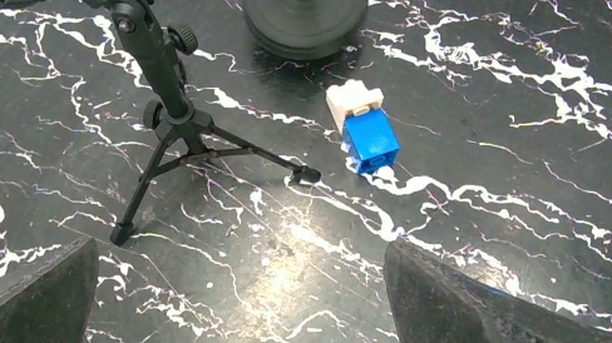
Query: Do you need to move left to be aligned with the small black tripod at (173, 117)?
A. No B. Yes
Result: B. Yes
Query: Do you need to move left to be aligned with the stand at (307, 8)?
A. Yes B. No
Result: B. No
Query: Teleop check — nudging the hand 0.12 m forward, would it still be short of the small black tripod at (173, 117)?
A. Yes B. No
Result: A. Yes
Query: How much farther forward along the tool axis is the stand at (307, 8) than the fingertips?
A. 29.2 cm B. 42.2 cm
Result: A. 29.2 cm
